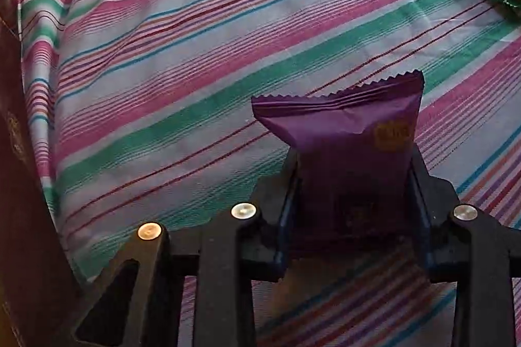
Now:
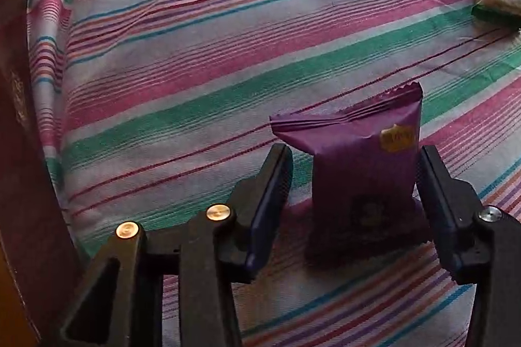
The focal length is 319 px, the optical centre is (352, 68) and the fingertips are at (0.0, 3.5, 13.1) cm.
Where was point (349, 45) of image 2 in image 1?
[318, 45]
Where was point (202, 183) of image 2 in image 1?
[181, 192]
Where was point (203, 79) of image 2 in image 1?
[181, 95]
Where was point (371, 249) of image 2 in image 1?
[358, 243]
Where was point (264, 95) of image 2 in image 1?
[238, 101]
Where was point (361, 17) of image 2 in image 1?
[329, 17]
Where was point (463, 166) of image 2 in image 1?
[453, 145]
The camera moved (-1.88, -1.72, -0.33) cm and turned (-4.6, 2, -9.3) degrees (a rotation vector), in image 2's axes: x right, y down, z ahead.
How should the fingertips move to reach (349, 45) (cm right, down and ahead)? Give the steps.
In image 1: (318, 45)
Lens distortion: small
Corrected for the turn = (318, 45) rotated by (4.6, -2, 9.3) degrees = (313, 13)
Disparity in x = 313 − 349 = -36 px
Pixels from centre = 313 − 352 = -39 px
Depth = (focal length × move right − pixels from centre × move ahead) ÷ disparity = (319 × (-1.88) − (-39) × (-0.33)) ÷ (-36) = (-599.72 − 12.87) ÷ (-36) = -612.59 ÷ (-36) = 17.0 cm
Right of the camera = (x − centre x) × depth ÷ focal length = (349 − 352) × 17.0 ÷ 319 = -0.2 cm
Down from the camera = (y − centre y) × depth ÷ focal length = (45 − 68) × 17.0 ÷ 319 = -1.2 cm
Offset = (right, down, depth) − fingertips = (-0.2, -1.2, 17.0) − (0.0, 3.5, 13.1) = (-0.2, -4.7, 3.9) cm
Between the fingers? no
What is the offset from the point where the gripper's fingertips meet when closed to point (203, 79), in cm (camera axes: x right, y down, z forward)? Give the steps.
In image 1: (181, 95)
Lens distortion: too large to triangulate
Estimated depth ≈ 14.1 cm
Right of the camera ≈ -7.1 cm
Down from the camera ≈ 0.6 cm
Offset = (right, down, depth) − fingertips = (-7.1, 0.6, 14.1) − (0.0, 3.5, 13.1) = (-7.1, -2.9, 1.0) cm
Between the fingers? no
